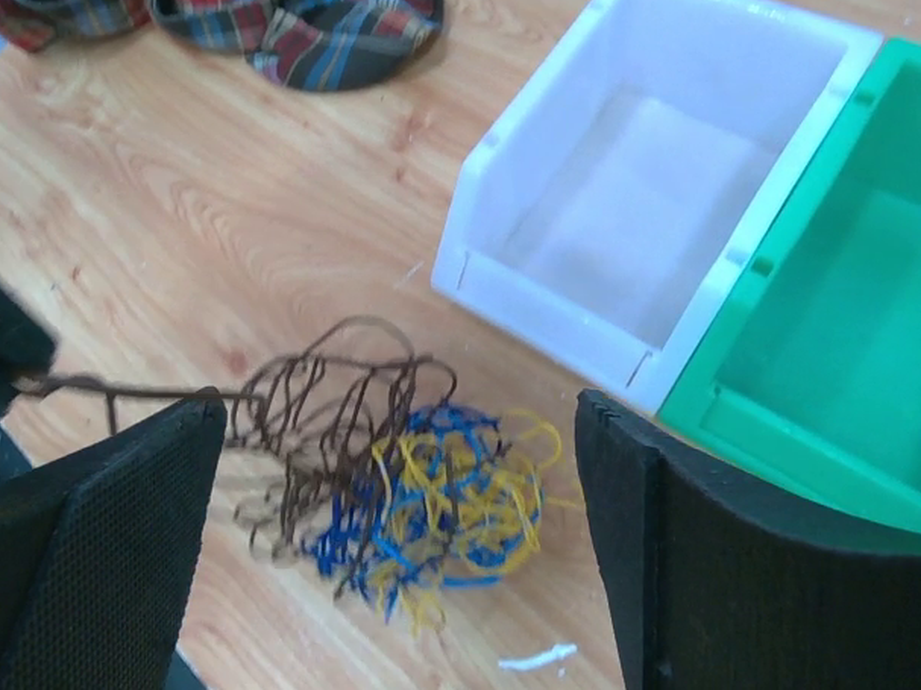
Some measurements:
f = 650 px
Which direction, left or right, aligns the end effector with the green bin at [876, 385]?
Right
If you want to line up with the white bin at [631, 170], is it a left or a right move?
Right
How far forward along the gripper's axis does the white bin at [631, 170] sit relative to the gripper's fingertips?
Roughly 211 millimeters
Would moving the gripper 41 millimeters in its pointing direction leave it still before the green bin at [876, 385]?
Yep
